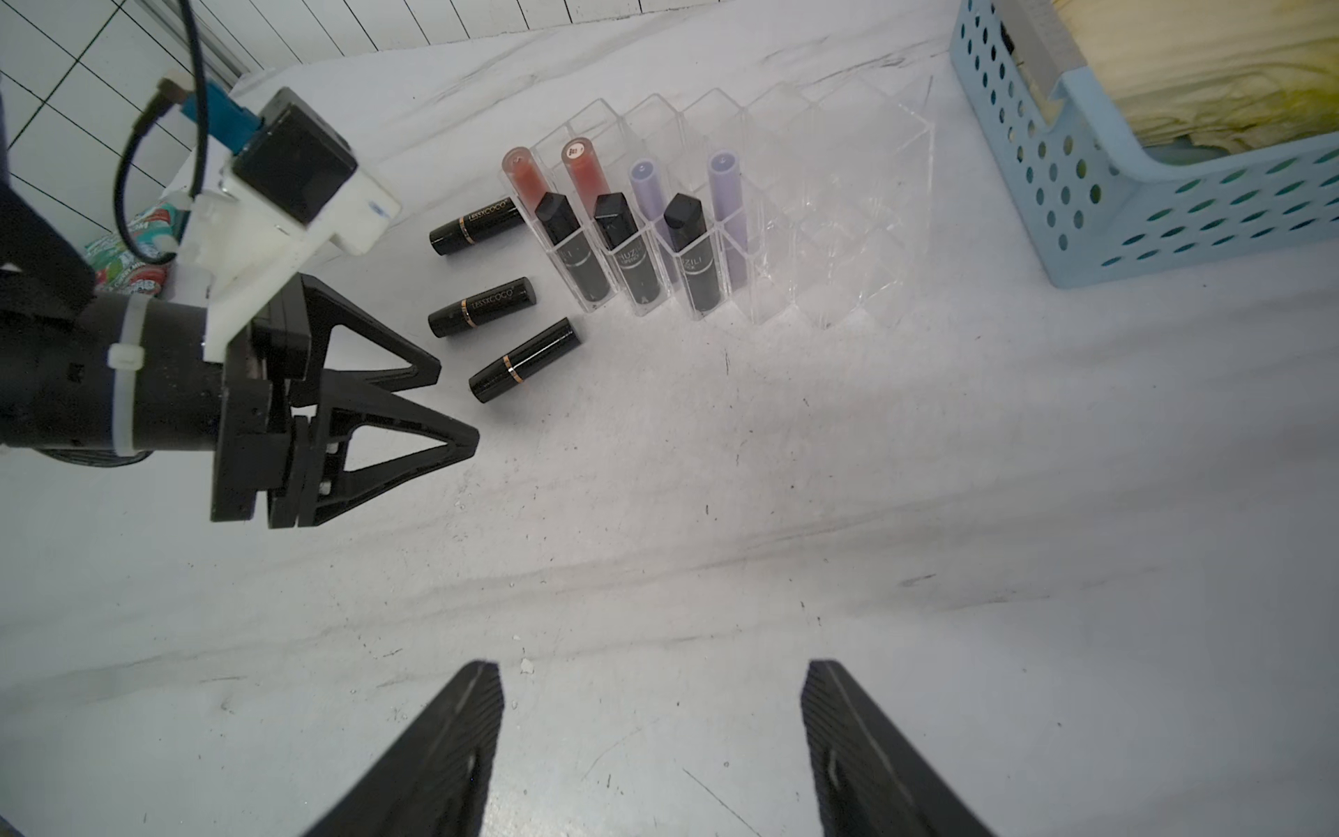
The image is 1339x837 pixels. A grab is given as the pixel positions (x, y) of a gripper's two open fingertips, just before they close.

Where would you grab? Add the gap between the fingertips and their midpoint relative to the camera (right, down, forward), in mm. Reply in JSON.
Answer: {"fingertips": [[666, 174], [666, 301]], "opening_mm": 88, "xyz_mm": [10, -101, 276]}

